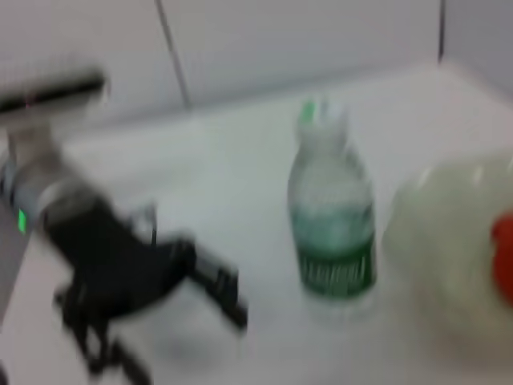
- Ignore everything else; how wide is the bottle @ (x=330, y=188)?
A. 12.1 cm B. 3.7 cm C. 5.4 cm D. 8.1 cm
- C
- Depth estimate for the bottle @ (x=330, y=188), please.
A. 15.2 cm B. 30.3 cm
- B
